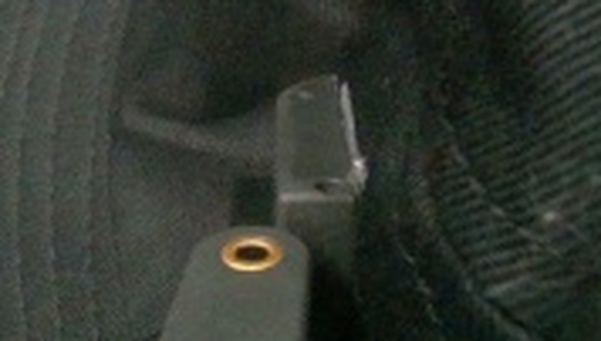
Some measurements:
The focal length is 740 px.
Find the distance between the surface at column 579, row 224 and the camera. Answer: about 58 millimeters
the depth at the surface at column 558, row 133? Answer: about 56 millimeters
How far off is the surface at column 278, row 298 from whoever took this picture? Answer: about 71 millimeters
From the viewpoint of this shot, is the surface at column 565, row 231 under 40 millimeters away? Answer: no
